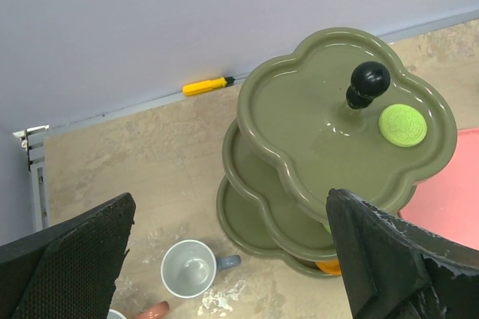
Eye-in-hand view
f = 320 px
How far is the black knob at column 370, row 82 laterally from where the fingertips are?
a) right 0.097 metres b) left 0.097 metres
a)
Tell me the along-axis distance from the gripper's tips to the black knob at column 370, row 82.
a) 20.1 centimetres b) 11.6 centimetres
b)
